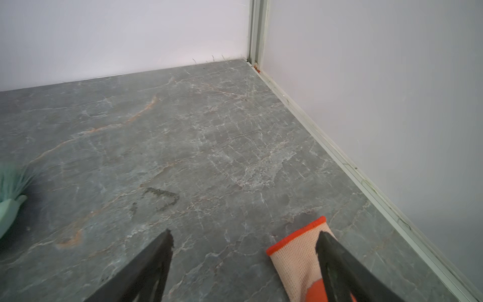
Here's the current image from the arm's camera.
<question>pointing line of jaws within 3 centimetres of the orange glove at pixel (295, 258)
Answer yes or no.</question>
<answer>No</answer>
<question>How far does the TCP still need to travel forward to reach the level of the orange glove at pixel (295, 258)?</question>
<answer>I'd say 30 millimetres.</answer>
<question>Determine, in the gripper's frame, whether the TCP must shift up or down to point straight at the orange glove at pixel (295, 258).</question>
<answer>Move the gripper down.</answer>
